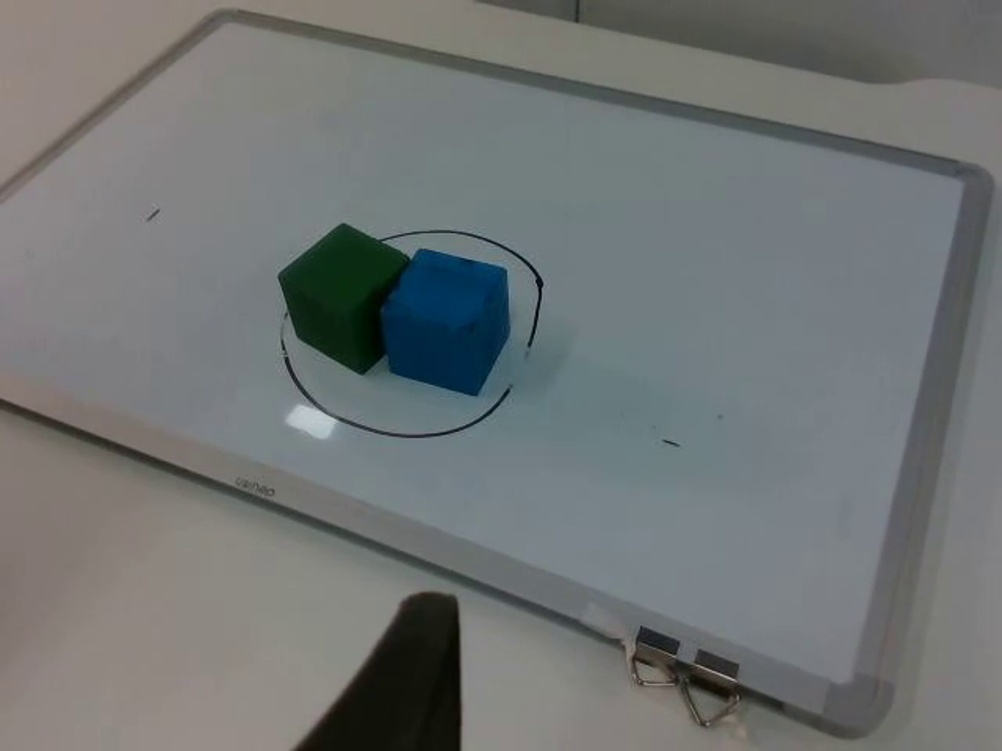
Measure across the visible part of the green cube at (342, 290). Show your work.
Real span: about 6.5 cm
Endpoints: (314, 346), (370, 238)
Span in pixels = sqrt((370 - 314)^2 + (346 - 238)^2) = 122 px
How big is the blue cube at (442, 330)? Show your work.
Real span: about 6.6 cm
Endpoints: (429, 382), (462, 258)
Span in pixels = sqrt((462 - 429)^2 + (382 - 258)^2) = 128 px
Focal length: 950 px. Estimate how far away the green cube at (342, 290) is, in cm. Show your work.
Depth = focal length * real span / span in pixels = 950 * 6.5 / 122 = 50.6 cm
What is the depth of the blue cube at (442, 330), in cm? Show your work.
Depth = focal length * real span / span in pixels = 950 * 6.6 / 128 = 49.0 cm
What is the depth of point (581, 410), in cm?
48.4
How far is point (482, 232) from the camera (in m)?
0.579
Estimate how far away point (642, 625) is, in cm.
40.3
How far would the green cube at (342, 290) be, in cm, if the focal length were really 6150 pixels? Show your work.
Depth = focal length * real span / span in pixels = 6150 * 6.5 / 122 = 327.7 cm
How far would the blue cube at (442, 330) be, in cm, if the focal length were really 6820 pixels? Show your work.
Depth = focal length * real span / span in pixels = 6820 * 6.6 / 128 = 351.7 cm
